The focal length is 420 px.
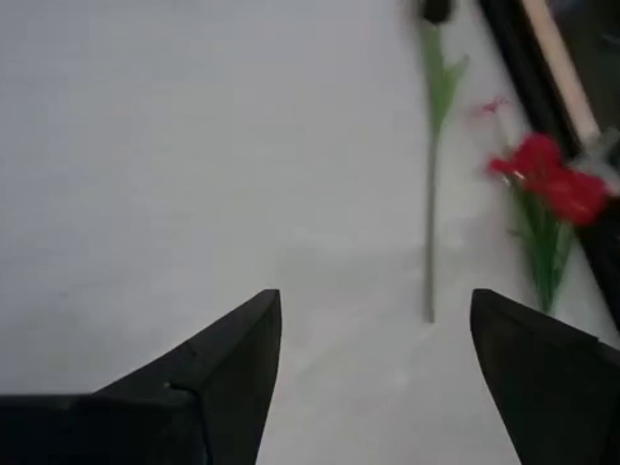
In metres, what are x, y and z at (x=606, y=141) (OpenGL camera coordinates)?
(0.417, 0.128, -0.556)

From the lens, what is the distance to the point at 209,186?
0.269m

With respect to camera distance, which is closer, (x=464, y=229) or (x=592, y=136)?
(x=464, y=229)

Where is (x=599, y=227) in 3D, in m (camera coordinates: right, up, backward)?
(0.345, 0.006, -0.470)

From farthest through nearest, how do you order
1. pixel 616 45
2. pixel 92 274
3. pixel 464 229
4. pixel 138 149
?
pixel 616 45
pixel 464 229
pixel 138 149
pixel 92 274

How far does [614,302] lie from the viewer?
49.2cm

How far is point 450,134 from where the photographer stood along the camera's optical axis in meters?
0.402

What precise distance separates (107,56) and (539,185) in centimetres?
40.7

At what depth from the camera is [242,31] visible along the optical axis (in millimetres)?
305

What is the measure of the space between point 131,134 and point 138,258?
73mm

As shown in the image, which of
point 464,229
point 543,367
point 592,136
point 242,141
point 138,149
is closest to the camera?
point 543,367

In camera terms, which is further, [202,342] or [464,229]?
[464,229]

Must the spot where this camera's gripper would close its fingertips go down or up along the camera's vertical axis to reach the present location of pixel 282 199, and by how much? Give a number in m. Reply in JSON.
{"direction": "up", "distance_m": 0.043}

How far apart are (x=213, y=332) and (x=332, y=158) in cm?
25.8

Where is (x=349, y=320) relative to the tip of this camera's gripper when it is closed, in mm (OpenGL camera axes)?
(11, -44, -191)

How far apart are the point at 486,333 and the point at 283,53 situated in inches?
11.16

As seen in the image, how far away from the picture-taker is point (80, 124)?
239 millimetres

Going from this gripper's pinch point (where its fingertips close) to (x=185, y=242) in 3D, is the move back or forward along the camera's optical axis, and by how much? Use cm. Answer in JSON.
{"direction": "forward", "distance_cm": 14.6}

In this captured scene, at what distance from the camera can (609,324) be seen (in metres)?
0.489

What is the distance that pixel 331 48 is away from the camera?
13.60 inches

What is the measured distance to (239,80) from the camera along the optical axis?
295 mm

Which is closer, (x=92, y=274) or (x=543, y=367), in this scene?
(x=543, y=367)

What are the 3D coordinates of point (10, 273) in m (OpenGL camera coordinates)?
(-0.143, -0.020, -0.210)

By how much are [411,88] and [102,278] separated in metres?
0.303

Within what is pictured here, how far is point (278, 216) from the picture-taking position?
0.288 m

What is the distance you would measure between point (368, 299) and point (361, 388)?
0.209ft

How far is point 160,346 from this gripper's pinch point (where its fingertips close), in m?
0.167
